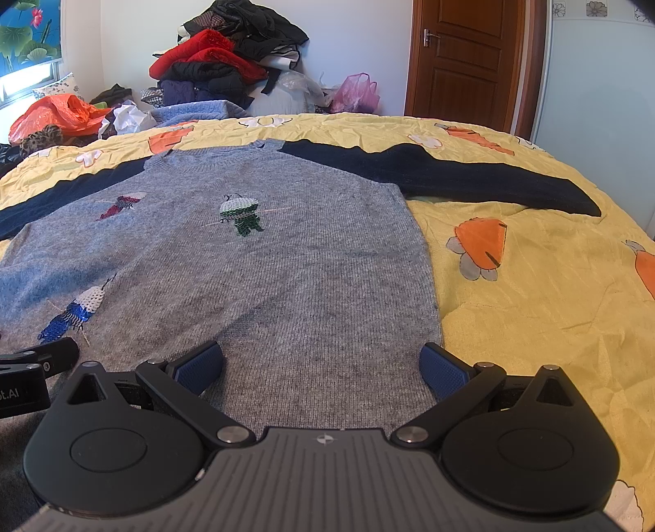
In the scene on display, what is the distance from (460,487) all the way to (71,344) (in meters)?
0.174

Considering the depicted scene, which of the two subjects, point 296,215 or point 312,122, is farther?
point 312,122

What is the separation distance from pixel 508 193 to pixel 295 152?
26.8 centimetres

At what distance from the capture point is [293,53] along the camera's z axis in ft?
5.356

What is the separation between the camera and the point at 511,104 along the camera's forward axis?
5.923 ft

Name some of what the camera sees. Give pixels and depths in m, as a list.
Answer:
- bed [532,286]: 0.187 m
- dark sleeve [470,175]: 0.315 m

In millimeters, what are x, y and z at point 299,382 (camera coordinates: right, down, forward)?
(-11, 49, 133)

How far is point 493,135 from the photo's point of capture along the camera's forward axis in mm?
563

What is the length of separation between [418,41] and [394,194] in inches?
84.80

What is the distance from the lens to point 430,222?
249mm

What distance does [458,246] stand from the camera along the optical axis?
0.218m

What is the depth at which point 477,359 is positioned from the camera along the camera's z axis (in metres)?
0.146

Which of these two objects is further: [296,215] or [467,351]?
[296,215]

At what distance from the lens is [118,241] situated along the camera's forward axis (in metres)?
0.213

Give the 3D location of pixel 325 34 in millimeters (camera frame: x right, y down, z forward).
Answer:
(13, -1702, 1676)

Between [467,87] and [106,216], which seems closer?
[106,216]

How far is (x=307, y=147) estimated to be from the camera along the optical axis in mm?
387

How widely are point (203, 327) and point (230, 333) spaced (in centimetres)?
1.7
